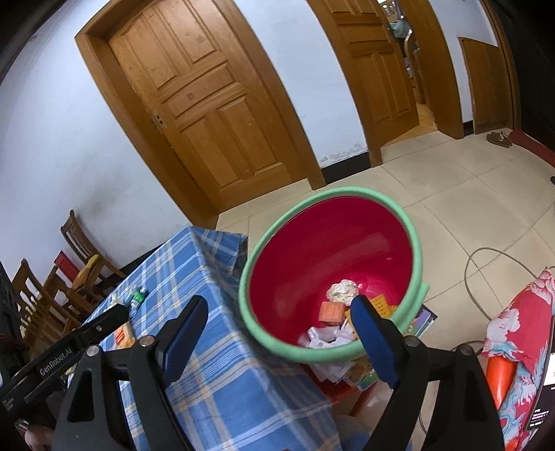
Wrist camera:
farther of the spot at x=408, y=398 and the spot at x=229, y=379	the spot at x=229, y=379
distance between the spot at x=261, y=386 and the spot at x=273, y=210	131cm
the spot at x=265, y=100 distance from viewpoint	116cm
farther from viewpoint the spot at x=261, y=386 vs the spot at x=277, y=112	the spot at x=277, y=112
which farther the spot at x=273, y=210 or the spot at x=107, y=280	the spot at x=107, y=280
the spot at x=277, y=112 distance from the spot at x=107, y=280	223cm
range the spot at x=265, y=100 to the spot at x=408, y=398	148cm
